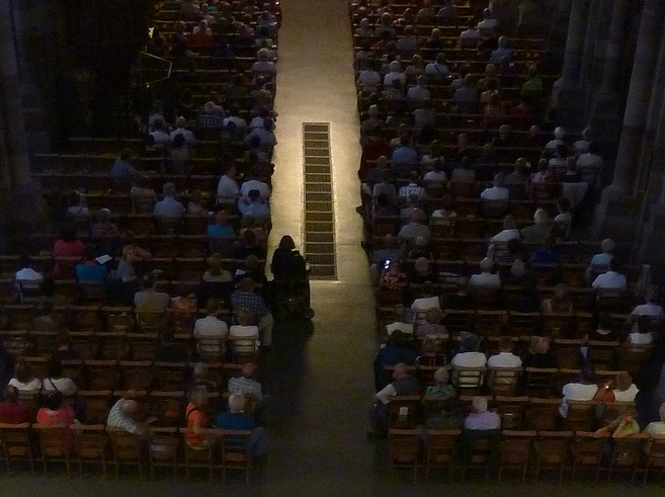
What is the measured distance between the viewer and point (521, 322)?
49.1 ft

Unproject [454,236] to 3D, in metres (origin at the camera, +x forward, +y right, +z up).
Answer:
(17.39, 1.92, 0.19)

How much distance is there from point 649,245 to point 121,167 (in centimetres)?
855

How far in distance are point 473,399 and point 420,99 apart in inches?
399

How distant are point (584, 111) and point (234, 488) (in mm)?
12619

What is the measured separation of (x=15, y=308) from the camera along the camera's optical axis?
14.7 meters

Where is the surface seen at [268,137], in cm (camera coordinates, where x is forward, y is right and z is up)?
(1972, -114, 198)

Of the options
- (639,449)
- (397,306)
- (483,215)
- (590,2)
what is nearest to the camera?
(639,449)

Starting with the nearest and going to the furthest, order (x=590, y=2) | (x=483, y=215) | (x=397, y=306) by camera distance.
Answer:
(x=397, y=306) → (x=483, y=215) → (x=590, y=2)

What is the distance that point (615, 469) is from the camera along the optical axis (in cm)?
1303

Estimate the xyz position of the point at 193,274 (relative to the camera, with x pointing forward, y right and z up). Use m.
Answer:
(16.06, -2.03, -0.39)

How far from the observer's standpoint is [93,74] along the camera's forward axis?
828 inches

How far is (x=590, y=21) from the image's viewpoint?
2169cm

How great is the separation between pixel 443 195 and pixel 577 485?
662cm

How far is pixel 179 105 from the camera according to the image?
71.4 ft

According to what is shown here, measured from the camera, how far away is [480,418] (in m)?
12.6

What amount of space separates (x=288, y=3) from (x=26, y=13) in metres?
10.9

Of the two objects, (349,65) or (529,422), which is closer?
(529,422)

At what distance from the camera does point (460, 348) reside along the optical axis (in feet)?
45.8

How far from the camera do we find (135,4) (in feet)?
66.2

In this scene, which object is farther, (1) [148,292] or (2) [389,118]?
(2) [389,118]

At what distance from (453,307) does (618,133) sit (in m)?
7.30

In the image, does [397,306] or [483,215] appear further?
[483,215]
